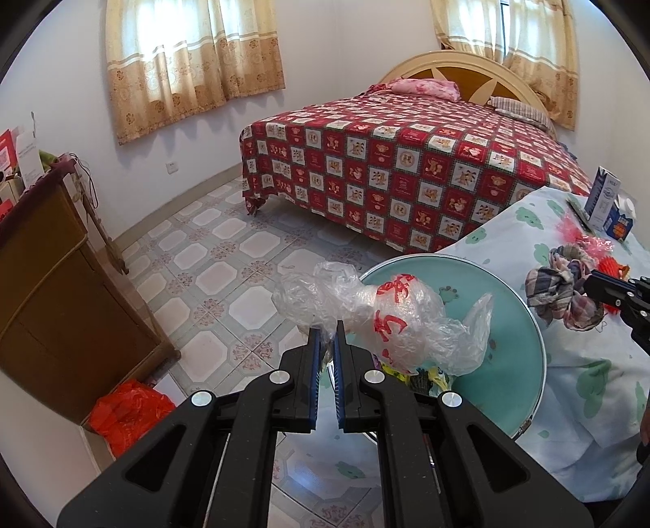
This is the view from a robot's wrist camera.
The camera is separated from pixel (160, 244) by 139.3 cm.
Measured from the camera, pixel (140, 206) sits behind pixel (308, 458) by 110.1 cm.
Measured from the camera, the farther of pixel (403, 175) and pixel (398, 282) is pixel (403, 175).
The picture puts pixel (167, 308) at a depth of 100.9 cm.
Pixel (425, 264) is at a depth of 27.5 cm.
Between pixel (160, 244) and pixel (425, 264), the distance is 165.1 cm.
